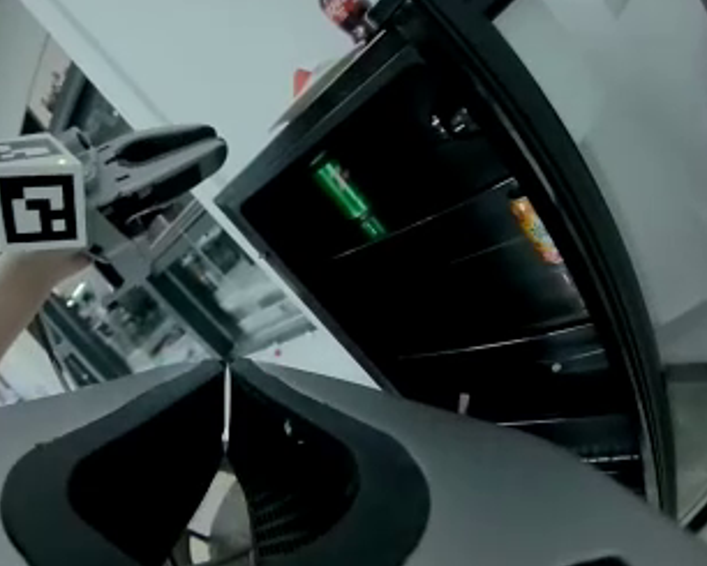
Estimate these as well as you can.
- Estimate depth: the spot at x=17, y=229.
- Roughly 155 mm.
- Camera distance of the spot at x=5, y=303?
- Roughly 197 mm.
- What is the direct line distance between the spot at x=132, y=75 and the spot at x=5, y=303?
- Roughly 793 mm.
